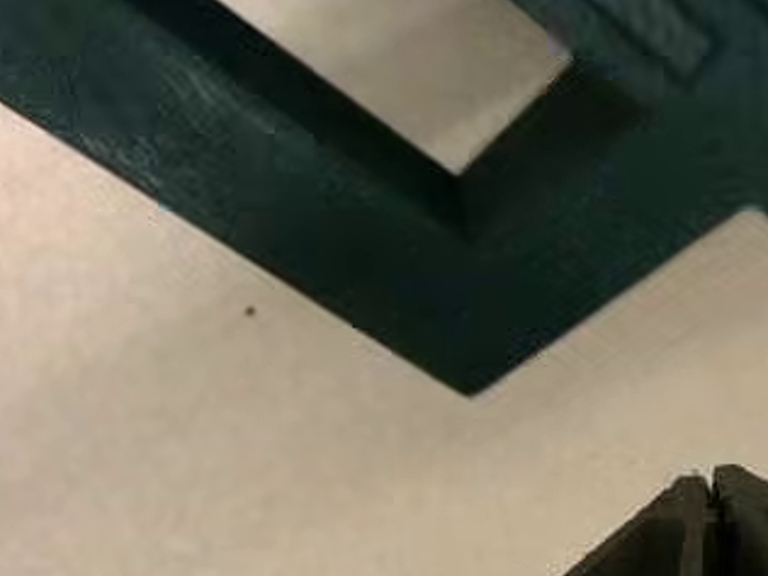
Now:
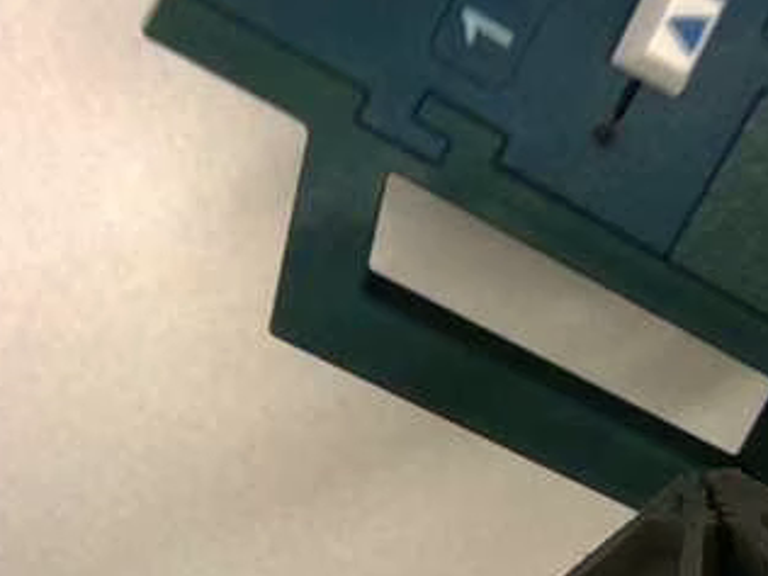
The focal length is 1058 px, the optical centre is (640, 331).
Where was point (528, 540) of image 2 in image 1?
[452, 508]
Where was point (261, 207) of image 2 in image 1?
out of view
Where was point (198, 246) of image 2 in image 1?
out of view
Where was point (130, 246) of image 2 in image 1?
out of view
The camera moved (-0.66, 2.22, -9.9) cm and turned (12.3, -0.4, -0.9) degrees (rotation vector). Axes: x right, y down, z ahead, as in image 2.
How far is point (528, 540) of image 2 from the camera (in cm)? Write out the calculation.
Match in image 1: (452, 508)
Lens distortion: small
Corrected for the turn = (452, 508) rotated by (-12.3, 0.4, 0.9) degrees = (443, 751)
Shift in y = 751 - 540 = 211 px
Pixels from centre = 751 - 331 = 420 px
Depth = (focal length · move down - pixels from centre · move ahead) / shift = (1058 · 2.22 - 420 · (-9.9)) / 211 = (2348.76 - (-4158)) / 211 = 6506.76 / 211 = 30.8 cm
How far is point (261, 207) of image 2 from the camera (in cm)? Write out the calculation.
Match in image 1: out of view, so can't triangulate
Depth ≈ 27.4 cm
